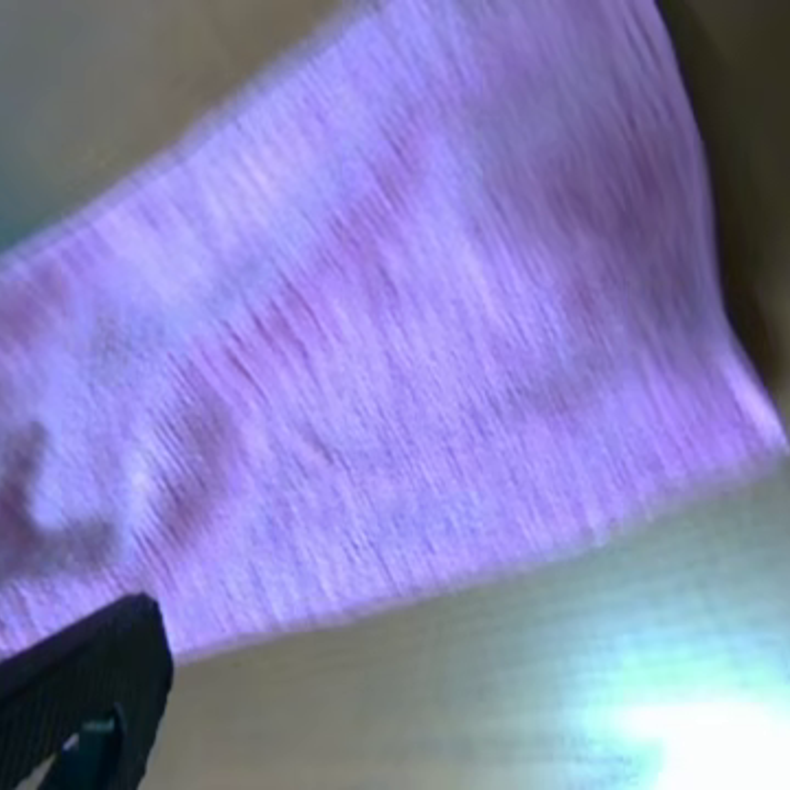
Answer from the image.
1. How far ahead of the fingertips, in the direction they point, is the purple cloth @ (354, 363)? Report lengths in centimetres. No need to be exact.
Estimated 13 cm.
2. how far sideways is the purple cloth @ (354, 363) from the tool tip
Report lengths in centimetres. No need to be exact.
Looks like 4 cm left.
